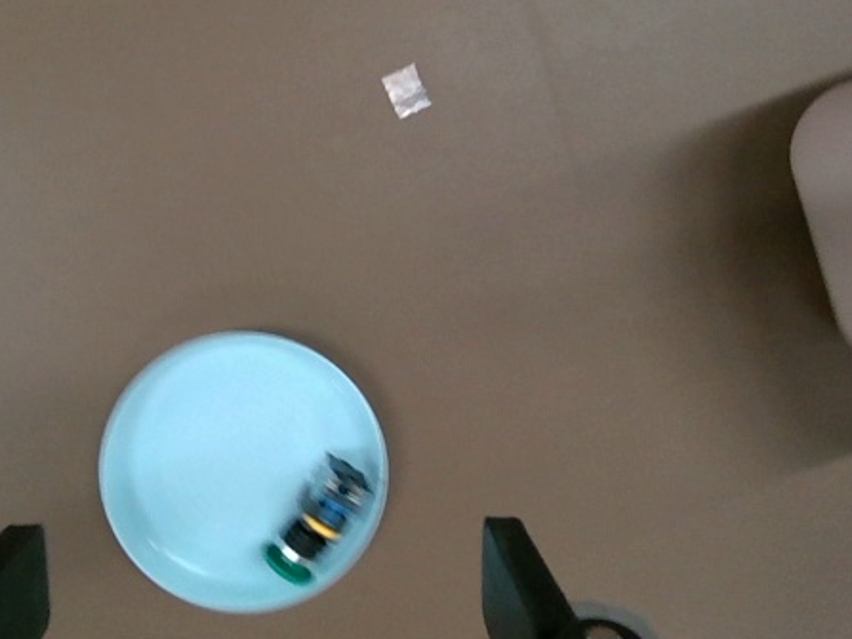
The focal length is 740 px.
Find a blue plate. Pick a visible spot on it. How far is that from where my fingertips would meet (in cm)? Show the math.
Where the fingertips would meet: at (270, 535), depth: about 16.4 cm
Blue plate: at (220, 433), depth: about 49.1 cm
Ahead = object depth - fingertip depth = 49.1 - 16.4 = 32.7 cm
Right of the fingertips: about -5.4 cm
Down from the fingertips: about 5.6 cm
Distance = sqrt(ahead^2 + right^2 + down^2) = sqrt(32.7^2 + (-5.4)^2 + 5.6^2) = 33.6 cm
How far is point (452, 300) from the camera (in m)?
0.496
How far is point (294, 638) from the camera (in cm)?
50.8
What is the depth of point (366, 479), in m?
0.491
